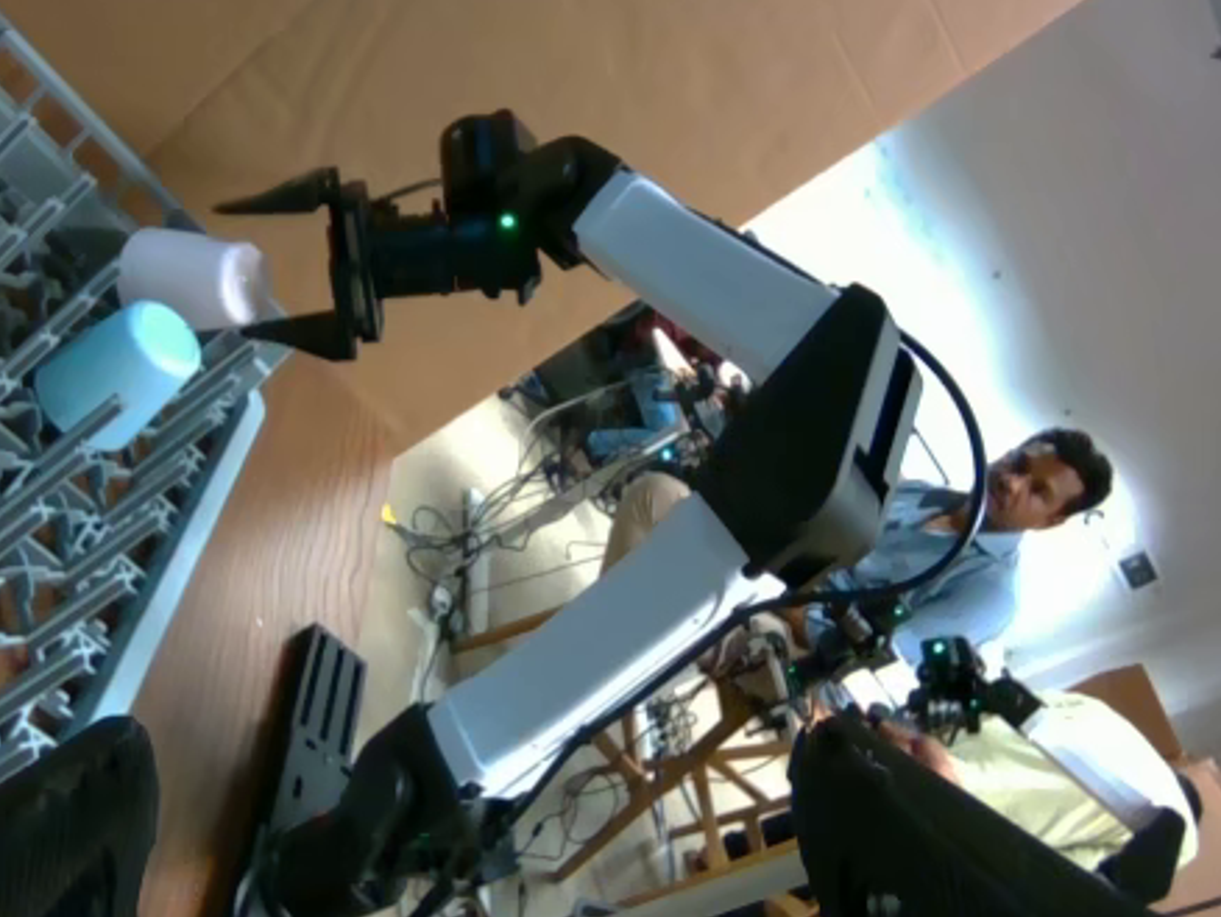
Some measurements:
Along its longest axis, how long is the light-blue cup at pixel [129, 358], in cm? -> 10 centimeters
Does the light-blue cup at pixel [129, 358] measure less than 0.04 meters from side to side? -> nope
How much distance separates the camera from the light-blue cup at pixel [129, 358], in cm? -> 55 centimeters
